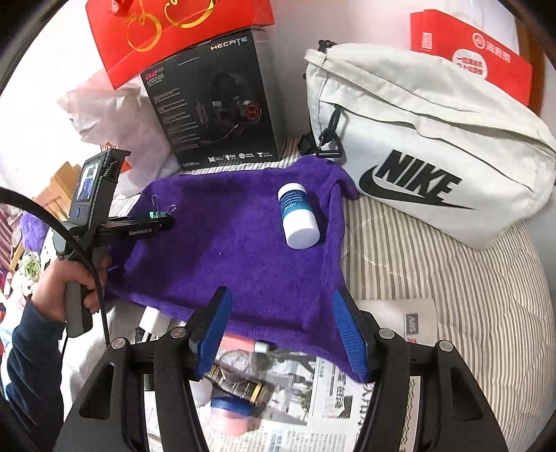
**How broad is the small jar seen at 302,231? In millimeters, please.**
about 33 mm

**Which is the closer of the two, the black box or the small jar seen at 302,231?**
the small jar

